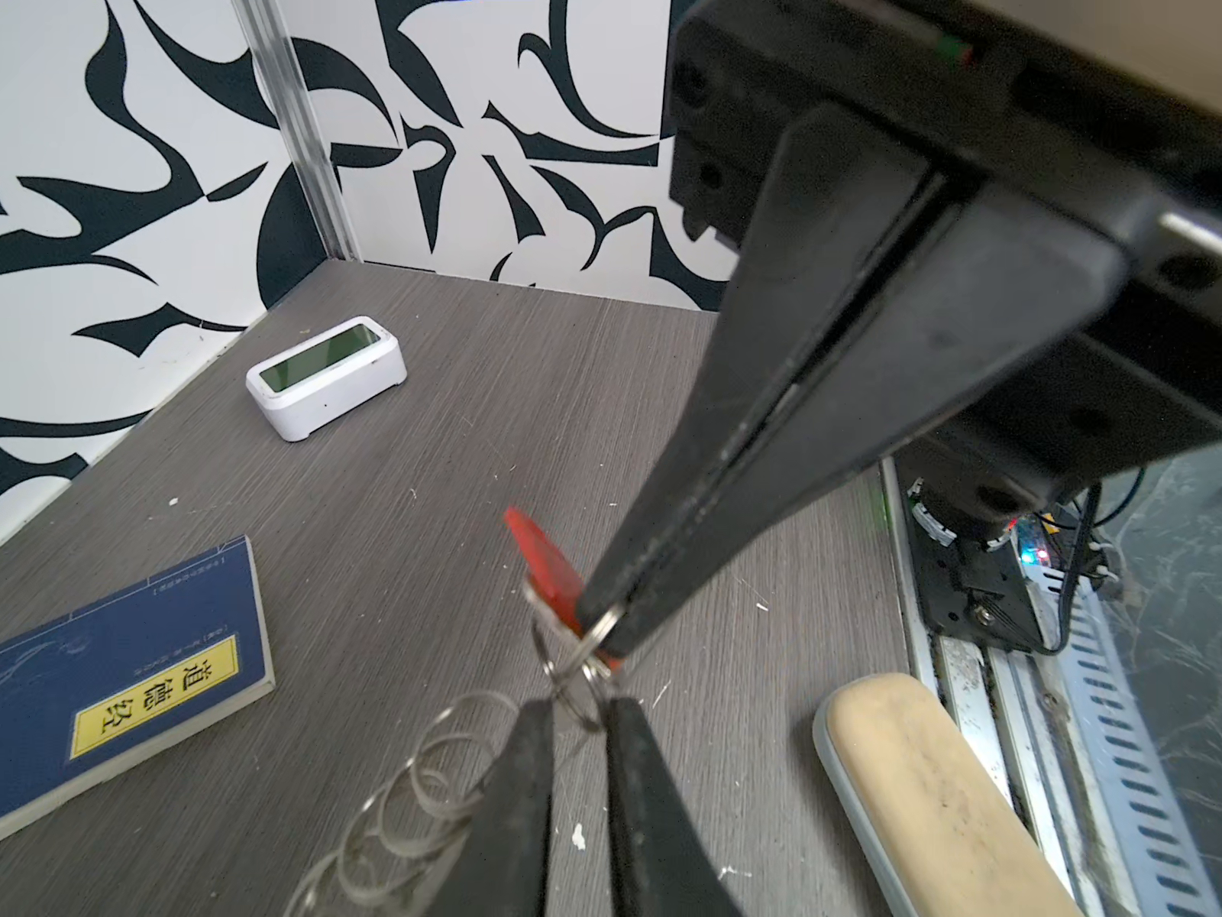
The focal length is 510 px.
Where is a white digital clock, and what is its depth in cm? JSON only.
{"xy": [310, 383], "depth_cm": 47.7}
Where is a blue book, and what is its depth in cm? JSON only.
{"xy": [111, 682], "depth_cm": 33.4}
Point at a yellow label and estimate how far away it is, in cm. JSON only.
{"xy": [203, 670], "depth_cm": 33.8}
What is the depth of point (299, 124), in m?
0.66
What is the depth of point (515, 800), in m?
0.07
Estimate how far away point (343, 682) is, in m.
0.35
